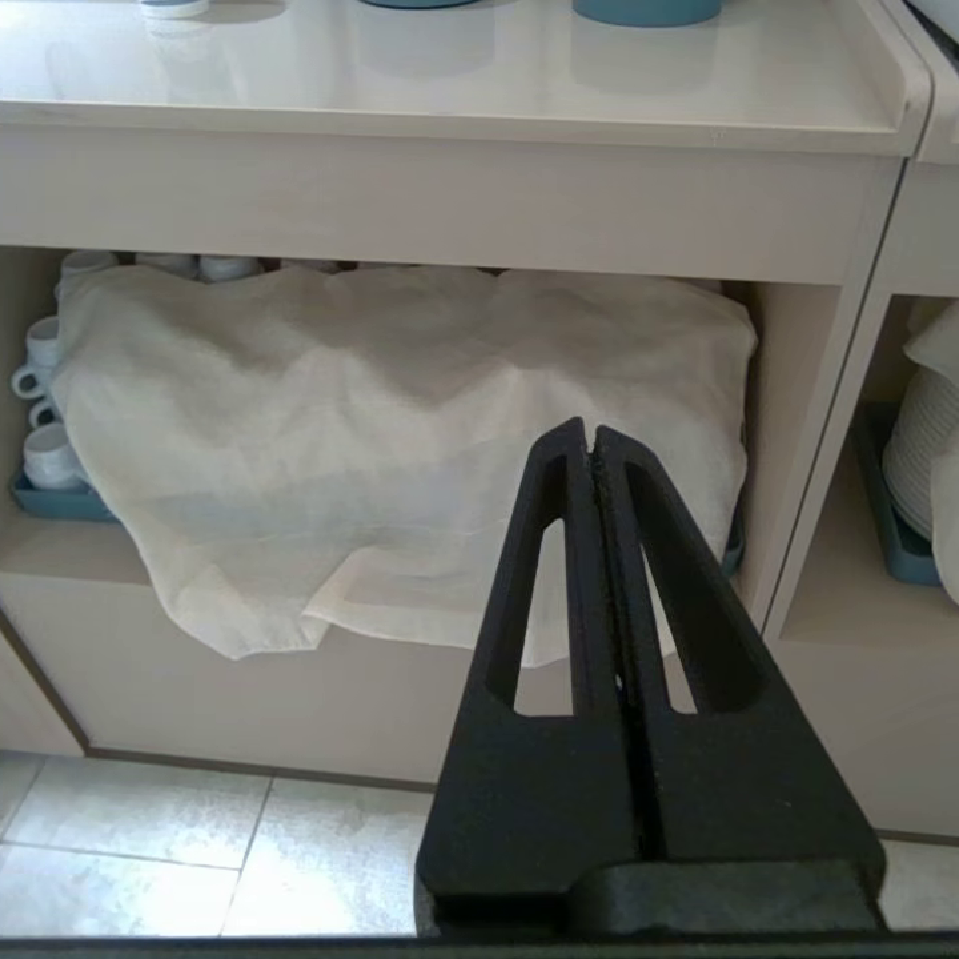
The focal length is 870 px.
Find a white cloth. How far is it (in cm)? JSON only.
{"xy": [309, 410], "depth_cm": 85.3}
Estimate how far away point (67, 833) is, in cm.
111.3
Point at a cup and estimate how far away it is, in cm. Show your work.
Location: (49, 454)
Edge pixels: (34, 429), (63, 491)
Size in pixels = sqrt((63 - 34)**2 + (491 - 429)**2) = 68 px
True size ~ 7.4 cm
Depth = focal length * true size / size in pixels = 870 * 7.4 / 68 = 94.7 cm
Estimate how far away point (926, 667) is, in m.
0.85
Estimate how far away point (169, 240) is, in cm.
61.4
